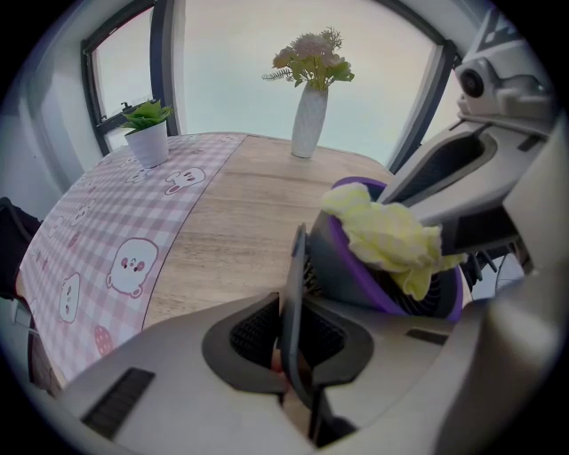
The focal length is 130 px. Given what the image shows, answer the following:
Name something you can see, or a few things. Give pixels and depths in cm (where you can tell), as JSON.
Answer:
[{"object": "crumpled yellow cloth", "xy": [387, 240]}, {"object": "fan", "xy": [356, 275], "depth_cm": 7.0}]

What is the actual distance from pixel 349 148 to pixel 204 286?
3.555ft

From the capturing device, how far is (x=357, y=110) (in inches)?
24.22

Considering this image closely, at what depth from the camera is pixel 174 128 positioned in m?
0.63

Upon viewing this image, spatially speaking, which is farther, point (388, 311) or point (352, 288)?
point (352, 288)

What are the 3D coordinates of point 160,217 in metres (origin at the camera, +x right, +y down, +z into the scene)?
(-0.183, -0.015, 0.157)

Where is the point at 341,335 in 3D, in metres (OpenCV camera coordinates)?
(0.030, 0.056, 0.056)

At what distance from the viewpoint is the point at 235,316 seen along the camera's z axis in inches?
2.59

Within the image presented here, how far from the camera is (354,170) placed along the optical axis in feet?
1.21

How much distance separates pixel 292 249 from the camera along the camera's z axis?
0.522ft

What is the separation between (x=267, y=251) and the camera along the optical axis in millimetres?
155

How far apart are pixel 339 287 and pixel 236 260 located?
0.11 metres

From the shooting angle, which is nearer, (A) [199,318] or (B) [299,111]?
(A) [199,318]

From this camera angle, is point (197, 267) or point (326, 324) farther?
point (197, 267)

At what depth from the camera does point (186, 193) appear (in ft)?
0.64

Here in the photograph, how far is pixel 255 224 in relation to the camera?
177mm

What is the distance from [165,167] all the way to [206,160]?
0.10 metres
